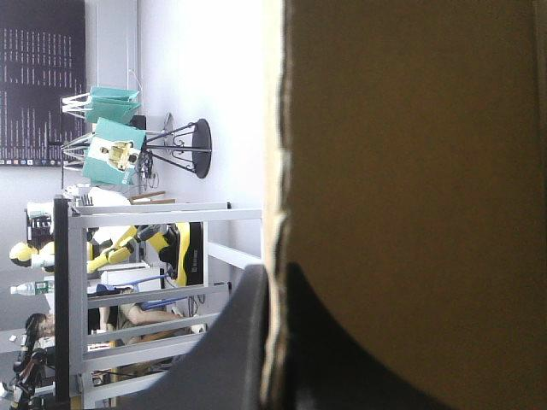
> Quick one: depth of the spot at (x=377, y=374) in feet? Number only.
0.2
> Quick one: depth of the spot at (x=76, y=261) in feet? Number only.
5.7
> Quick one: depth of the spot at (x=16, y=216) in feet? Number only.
13.6
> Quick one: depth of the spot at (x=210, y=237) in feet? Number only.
11.2
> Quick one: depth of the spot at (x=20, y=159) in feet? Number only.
13.9
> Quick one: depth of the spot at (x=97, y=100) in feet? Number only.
10.9
